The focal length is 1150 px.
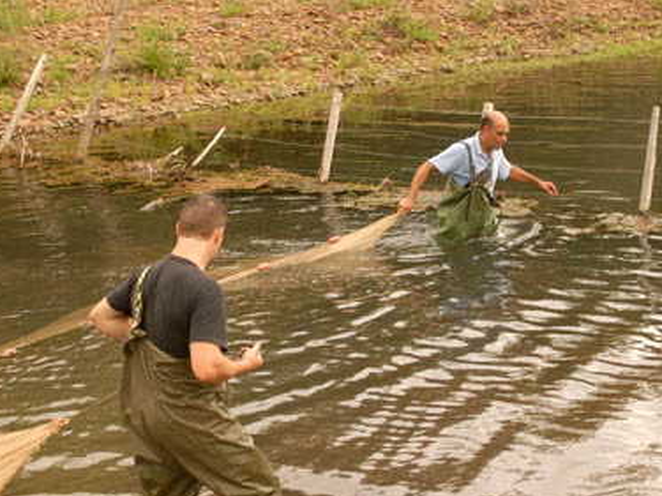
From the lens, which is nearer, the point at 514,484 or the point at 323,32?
the point at 514,484

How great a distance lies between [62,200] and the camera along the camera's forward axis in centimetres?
1433

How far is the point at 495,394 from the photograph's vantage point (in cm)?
760

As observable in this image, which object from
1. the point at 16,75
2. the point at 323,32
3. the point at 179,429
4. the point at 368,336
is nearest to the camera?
the point at 179,429

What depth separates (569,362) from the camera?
8.16 m

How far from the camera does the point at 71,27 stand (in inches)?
944

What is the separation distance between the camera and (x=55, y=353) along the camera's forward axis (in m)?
8.64

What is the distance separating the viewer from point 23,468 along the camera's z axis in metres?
6.59

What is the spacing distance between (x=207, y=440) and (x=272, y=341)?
4.14 meters

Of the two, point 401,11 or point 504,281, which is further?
point 401,11

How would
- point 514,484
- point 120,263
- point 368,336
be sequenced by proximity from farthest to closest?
1. point 120,263
2. point 368,336
3. point 514,484

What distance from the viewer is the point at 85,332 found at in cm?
909

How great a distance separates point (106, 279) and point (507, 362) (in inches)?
166

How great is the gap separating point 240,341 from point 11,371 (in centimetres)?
175

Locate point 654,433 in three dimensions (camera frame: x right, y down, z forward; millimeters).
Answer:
(1930, 1108, 6888)

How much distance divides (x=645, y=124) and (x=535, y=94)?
12.7ft

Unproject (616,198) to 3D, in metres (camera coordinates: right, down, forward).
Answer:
(3.37, -0.58, 13.62)

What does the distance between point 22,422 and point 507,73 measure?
1888 cm

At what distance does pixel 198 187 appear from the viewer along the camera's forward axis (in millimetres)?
14741

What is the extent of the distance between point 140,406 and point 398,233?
775cm

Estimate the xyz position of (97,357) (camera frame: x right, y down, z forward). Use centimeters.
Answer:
(-174, 82, 855)

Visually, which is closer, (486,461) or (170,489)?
(170,489)

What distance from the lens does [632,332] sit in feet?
28.9
